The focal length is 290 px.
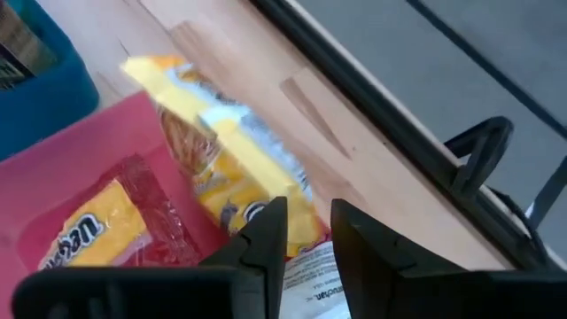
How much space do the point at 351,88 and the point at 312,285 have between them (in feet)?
0.67

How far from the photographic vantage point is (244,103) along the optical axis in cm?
28.0

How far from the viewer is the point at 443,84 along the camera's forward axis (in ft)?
4.80

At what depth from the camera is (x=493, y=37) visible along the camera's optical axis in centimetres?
165.2

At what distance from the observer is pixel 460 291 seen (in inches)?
1.56

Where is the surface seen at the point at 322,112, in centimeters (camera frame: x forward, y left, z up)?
(29.0, -3.8, 5.0)

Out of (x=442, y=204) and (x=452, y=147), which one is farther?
(x=452, y=147)

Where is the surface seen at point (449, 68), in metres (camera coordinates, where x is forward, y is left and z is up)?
(1.511, -0.872, 0.491)

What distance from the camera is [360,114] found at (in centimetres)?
29.5

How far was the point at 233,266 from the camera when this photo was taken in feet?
0.19

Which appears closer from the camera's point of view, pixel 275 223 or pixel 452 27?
pixel 275 223

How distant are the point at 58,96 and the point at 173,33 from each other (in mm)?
129

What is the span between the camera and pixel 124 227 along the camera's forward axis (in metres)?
0.14

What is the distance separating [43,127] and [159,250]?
0.17 meters

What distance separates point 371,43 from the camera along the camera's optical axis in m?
1.47

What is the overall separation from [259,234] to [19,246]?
23.7 centimetres

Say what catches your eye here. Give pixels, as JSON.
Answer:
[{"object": "yellow packet", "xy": [221, 151]}]

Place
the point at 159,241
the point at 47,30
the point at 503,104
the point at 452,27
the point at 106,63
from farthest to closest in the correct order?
the point at 452,27 → the point at 503,104 → the point at 106,63 → the point at 47,30 → the point at 159,241
